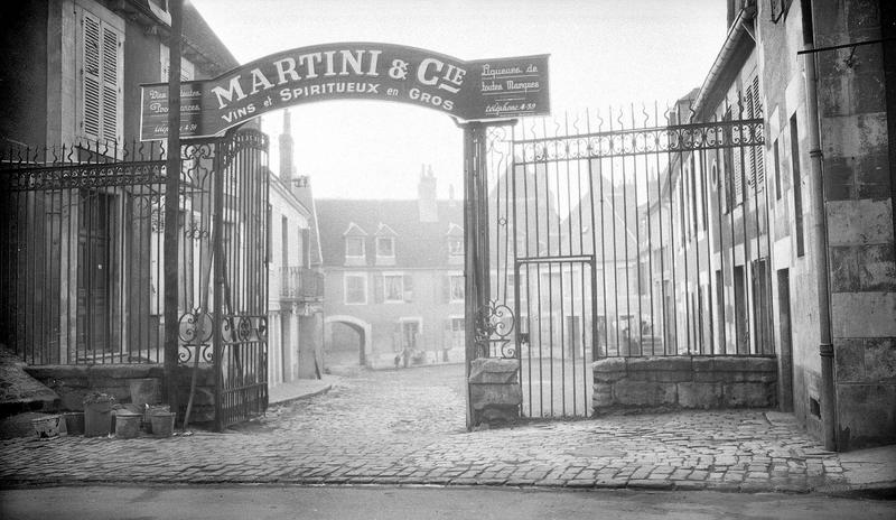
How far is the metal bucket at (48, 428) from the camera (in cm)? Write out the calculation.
Edge pixels: (32, 426), (60, 426)
Physical size ≈ 35.1 cm
Apparent size = 60 - 32 = 28 px
Focal length ≈ 740 px
Distance from the camera = focal length × physical size / apparent size = 740 × 35.1 / 28 = 927.6 cm
